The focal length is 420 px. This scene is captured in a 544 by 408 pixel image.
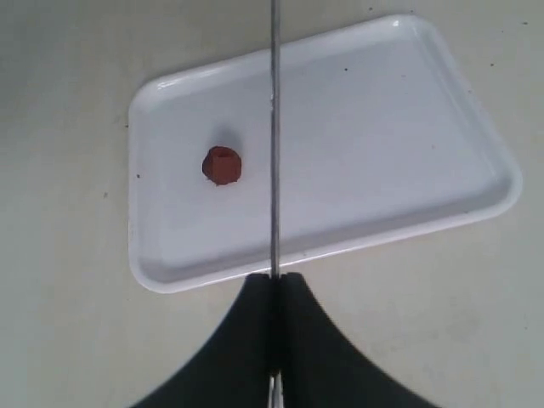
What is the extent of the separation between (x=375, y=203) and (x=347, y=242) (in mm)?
36

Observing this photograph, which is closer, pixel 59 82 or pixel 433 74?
pixel 433 74

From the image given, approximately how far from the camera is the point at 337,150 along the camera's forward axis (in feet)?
1.011

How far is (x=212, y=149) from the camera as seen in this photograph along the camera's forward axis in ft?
0.993

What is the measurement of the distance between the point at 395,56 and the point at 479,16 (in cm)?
8.2

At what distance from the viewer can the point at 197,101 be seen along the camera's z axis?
14.07 inches

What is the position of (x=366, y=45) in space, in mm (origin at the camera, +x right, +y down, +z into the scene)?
(81, -119, 355)

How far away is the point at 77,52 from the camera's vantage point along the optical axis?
0.421 m

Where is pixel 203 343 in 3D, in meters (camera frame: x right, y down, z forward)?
(-0.041, 0.096, 0.258)

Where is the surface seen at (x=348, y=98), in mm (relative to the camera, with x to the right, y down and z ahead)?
(62, -70, 331)

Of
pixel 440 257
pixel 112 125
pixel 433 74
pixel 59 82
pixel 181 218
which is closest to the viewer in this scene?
pixel 440 257

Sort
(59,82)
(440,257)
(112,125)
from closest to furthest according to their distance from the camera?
(440,257) → (112,125) → (59,82)

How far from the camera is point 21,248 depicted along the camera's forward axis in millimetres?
316

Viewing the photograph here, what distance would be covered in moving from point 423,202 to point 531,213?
0.064m

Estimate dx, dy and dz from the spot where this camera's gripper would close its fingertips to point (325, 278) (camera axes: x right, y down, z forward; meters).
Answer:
(0.033, 0.024, 0.144)

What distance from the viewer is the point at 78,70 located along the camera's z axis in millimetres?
407

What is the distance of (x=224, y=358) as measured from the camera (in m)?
0.075

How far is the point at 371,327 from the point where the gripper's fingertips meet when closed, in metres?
0.146

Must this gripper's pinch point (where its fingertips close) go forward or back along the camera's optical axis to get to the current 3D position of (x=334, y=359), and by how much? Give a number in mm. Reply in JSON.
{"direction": "back", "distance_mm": 46}

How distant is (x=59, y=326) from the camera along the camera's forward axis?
0.917 ft

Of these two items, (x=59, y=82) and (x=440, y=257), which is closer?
(x=440, y=257)

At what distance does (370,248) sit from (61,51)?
1.189 ft

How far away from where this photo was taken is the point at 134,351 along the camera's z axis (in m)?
0.262

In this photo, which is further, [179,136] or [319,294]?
[179,136]

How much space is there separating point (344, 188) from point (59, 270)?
0.210 m

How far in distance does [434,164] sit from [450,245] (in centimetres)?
5.8

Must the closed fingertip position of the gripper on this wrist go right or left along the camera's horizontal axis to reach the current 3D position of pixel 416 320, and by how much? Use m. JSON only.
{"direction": "right", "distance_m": 0.082}
